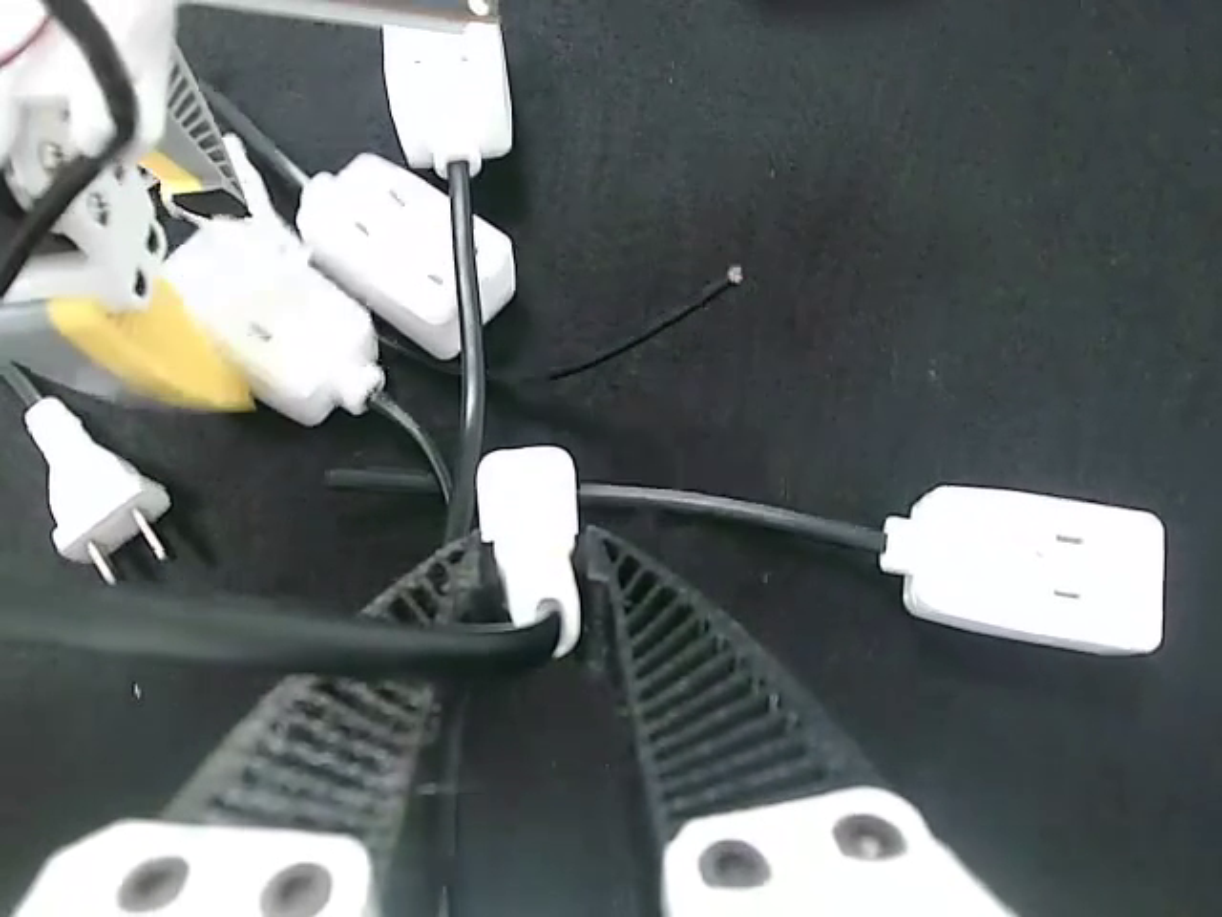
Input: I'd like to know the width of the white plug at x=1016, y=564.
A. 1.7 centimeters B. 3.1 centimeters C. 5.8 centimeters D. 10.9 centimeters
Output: B
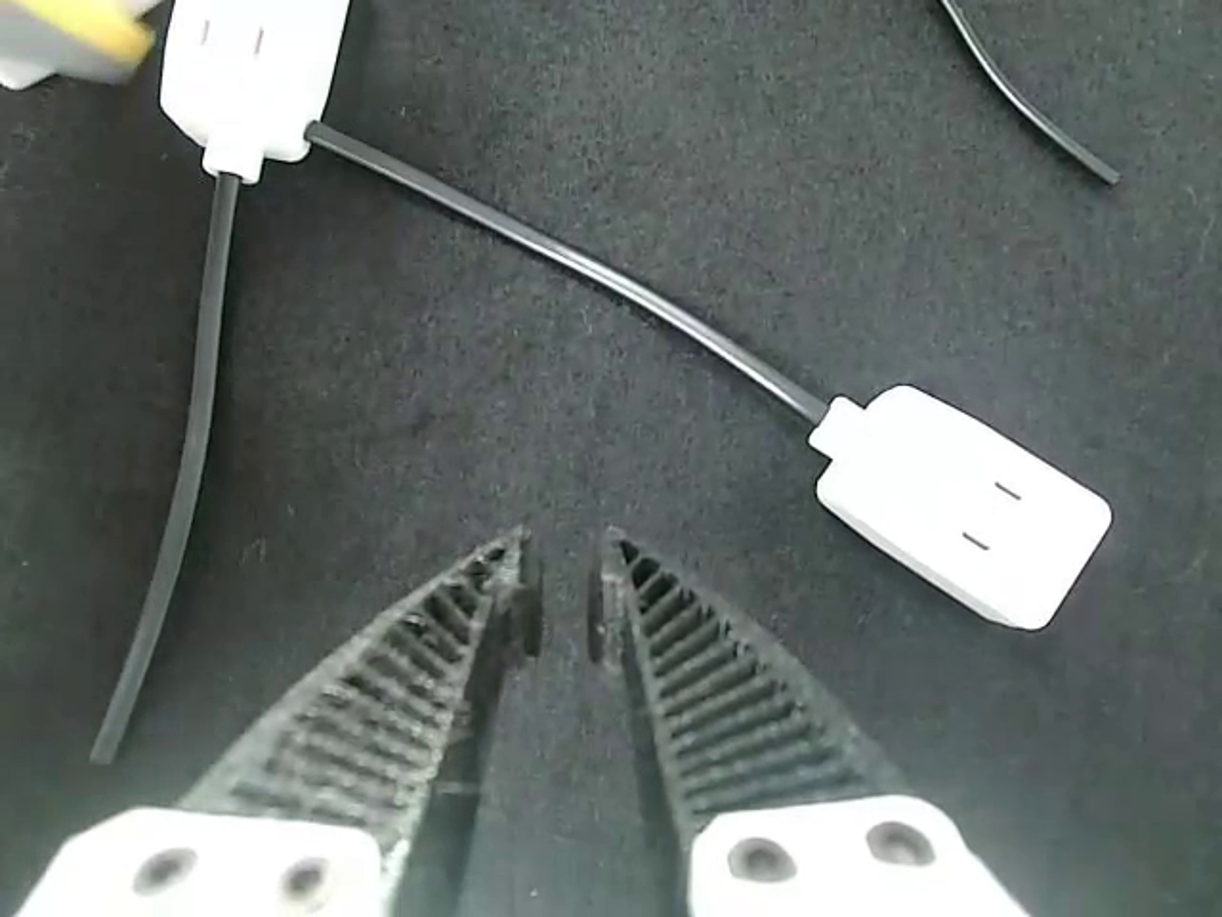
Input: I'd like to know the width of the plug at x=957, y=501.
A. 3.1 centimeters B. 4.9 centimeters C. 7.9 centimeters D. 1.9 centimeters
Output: A
